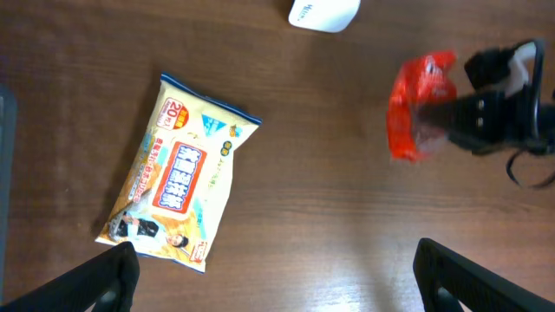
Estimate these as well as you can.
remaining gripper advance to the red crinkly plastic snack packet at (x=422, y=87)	27 cm.
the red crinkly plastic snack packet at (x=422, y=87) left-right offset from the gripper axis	Right: 18 cm.
